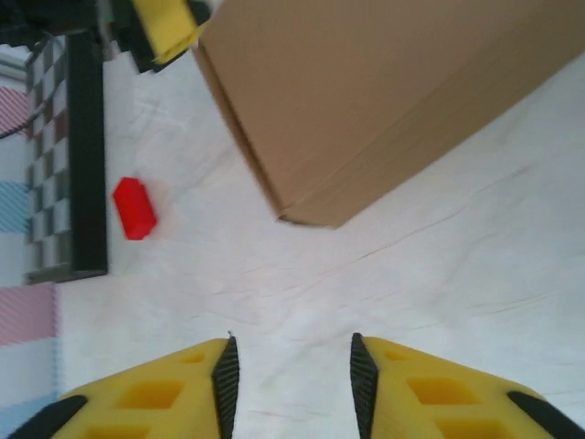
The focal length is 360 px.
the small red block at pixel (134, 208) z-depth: 37cm
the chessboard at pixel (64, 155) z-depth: 45cm
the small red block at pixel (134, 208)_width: 4cm
